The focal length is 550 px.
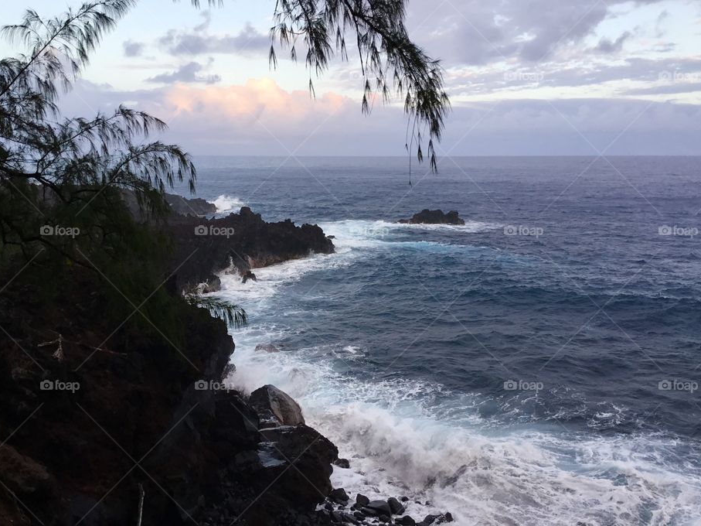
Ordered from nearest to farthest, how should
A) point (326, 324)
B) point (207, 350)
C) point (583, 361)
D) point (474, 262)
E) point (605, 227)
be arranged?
point (207, 350)
point (583, 361)
point (326, 324)
point (474, 262)
point (605, 227)

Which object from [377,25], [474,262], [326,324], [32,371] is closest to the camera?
[377,25]

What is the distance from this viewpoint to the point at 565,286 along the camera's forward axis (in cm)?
3342

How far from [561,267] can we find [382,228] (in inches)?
831

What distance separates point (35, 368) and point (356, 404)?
1069 cm

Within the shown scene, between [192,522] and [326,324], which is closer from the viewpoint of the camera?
[192,522]

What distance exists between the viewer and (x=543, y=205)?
7272 centimetres

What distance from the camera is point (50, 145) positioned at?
6436 millimetres

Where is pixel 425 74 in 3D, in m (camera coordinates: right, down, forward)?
(0.69, -1.73, 5.10)

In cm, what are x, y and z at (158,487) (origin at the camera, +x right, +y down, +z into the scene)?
(-385, 451, 1115)

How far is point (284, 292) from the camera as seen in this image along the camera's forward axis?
108 feet

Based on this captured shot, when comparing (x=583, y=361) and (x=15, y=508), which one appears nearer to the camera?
(x=15, y=508)

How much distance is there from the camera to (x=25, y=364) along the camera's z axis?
33.3 ft

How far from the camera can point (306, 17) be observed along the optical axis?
518 centimetres

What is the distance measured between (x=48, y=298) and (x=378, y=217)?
5596cm

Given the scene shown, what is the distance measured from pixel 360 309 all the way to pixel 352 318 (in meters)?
1.57

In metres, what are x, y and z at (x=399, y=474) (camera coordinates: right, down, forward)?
(1.38, 5.91, 15.48)

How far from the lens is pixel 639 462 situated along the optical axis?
15.1m

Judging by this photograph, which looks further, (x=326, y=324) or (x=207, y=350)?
(x=326, y=324)

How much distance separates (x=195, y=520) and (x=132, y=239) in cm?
750

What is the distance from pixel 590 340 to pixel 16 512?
23.0 metres

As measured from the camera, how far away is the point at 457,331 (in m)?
26.2

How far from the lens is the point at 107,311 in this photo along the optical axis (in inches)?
446
